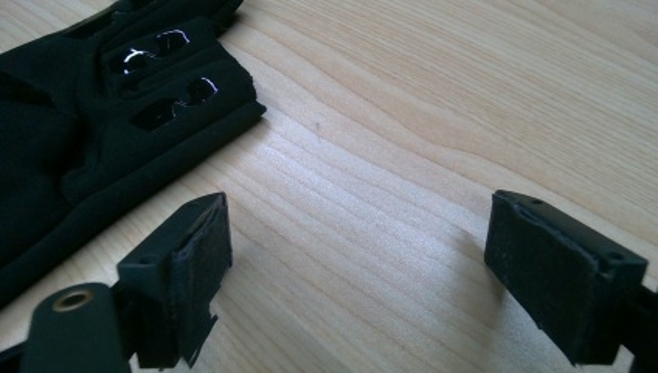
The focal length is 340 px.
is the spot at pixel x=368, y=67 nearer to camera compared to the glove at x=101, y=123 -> Nope.
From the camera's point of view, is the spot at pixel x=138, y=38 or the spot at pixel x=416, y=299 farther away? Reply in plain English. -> The spot at pixel x=138, y=38 is the more distant one.
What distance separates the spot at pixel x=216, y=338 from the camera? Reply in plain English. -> Estimated at 9.3 cm.
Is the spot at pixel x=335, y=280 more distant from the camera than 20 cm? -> Nope.
